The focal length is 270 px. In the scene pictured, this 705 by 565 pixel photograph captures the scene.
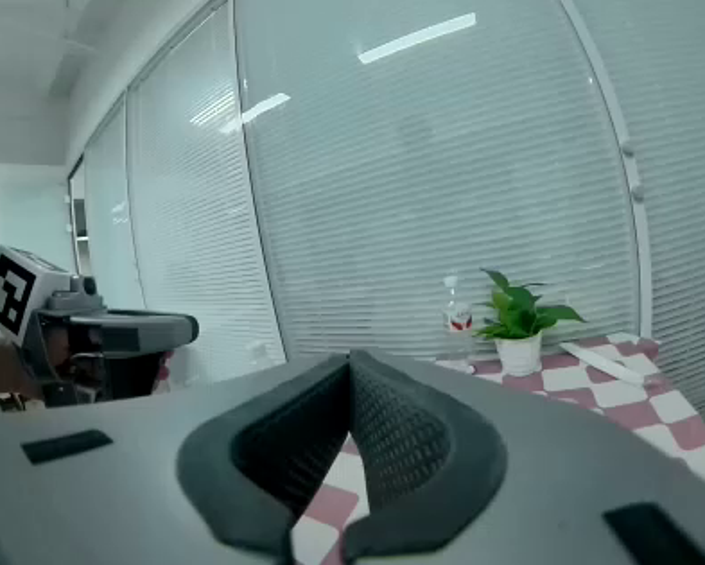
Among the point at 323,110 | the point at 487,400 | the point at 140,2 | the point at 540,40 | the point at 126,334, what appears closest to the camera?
the point at 487,400

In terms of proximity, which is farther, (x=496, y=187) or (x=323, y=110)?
(x=323, y=110)

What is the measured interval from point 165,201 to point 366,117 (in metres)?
1.108

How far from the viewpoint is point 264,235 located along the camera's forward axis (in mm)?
932

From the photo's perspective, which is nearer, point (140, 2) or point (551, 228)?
point (551, 228)

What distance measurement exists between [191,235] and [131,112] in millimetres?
1093

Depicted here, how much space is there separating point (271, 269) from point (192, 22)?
53.28 inches

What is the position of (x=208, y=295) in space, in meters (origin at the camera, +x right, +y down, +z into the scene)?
(-0.634, 0.075, 1.144)

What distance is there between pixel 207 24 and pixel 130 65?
2.553 feet

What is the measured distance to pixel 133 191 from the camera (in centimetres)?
131.1

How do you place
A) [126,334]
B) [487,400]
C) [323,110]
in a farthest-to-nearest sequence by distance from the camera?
[323,110]
[126,334]
[487,400]

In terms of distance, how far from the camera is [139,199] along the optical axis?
1.293 meters

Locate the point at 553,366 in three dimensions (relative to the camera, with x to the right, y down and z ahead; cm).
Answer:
(44.1, 20.8, 53.4)

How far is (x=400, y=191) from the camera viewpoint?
70.0 centimetres

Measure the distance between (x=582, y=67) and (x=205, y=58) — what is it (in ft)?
4.758

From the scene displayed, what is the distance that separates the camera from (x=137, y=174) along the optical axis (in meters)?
1.266

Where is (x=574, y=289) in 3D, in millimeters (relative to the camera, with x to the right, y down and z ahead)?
(557, 44, 581)

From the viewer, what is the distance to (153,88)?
1.083 meters

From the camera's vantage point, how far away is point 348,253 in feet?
2.676

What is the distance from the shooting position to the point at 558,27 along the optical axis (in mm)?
392

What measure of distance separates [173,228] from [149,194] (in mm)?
315

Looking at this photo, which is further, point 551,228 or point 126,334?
point 551,228

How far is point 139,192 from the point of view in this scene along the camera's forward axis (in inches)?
50.43
